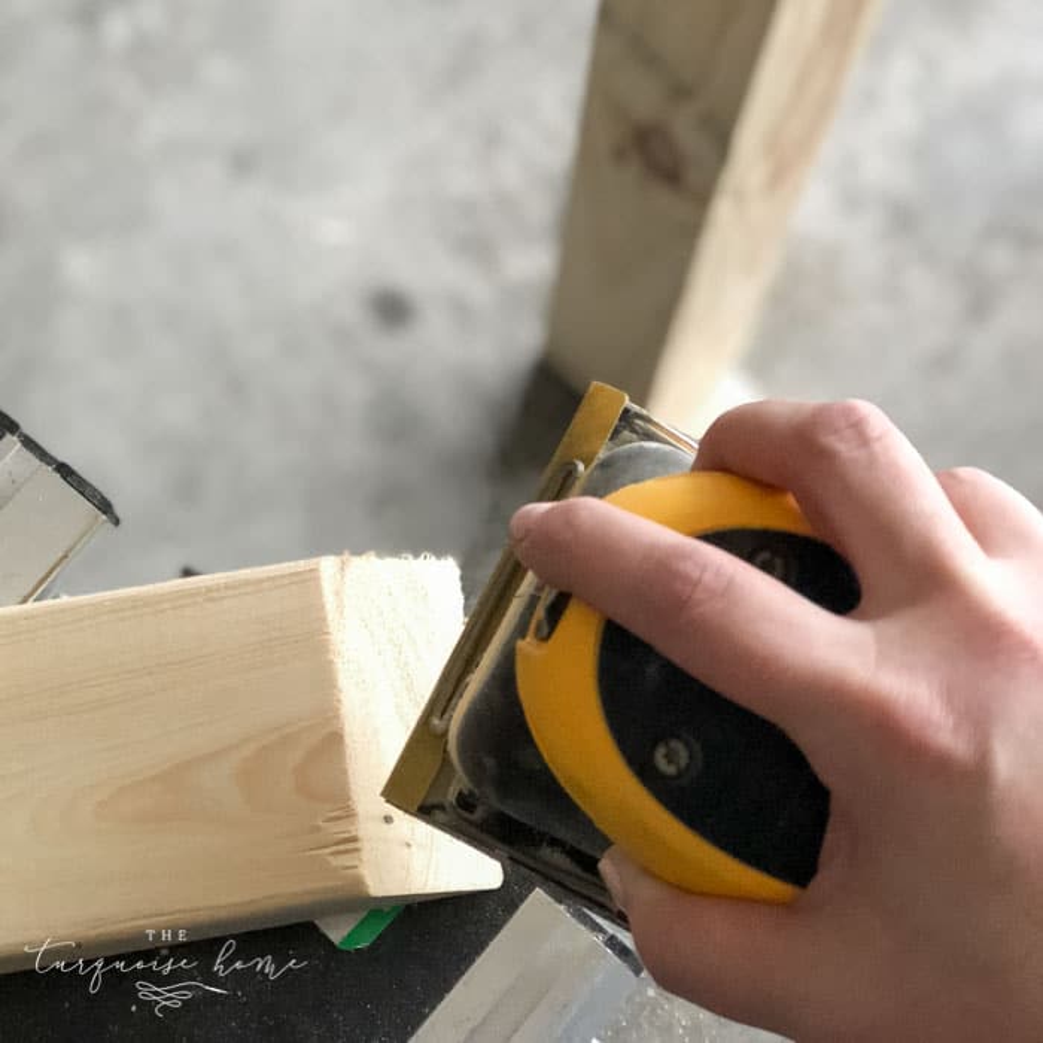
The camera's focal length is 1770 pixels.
Question: Planning a pinch grasp on the yellow power sander: how wide is it?
Answer: About 4.5 inches

